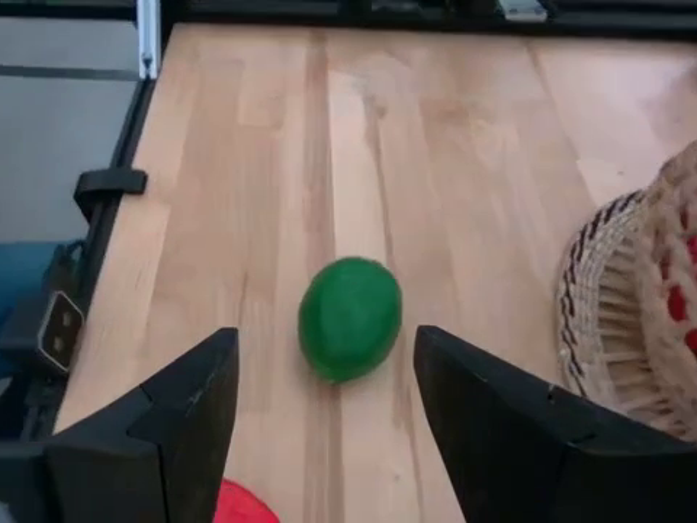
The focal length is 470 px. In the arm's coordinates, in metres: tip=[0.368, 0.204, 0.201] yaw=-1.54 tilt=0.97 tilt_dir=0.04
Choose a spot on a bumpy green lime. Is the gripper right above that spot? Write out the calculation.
Bumpy green lime: pixel (352, 304)
Where the gripper would land: (304, 493)
Gap right in the picture ~ 0.031 m
Gap up in the picture ~ 0.100 m
Picture right, in the arm's axes = (cos(yaw), sin(yaw)) = (cos(-1.54), sin(-1.54)) = (0.031, -1.000)
Picture up, in the arm's axes = (-sin(yaw), cos(yaw)) = (1.000, 0.031)
Move = gap right * picture right + gap up * picture up = 0.031 * (0.031, -1.000) + 0.100 * (1.000, 0.031) = (0.101, -0.028) m
Goal = tip + move = (0.368, 0.204) + (0.101, -0.028) = (0.469, 0.176) m
Length of the move = sqrt(0.101**2 + (-0.028)**2) = 0.105 m
Lined up (within 0.02 m)? 0.105 >= 0.02, so no
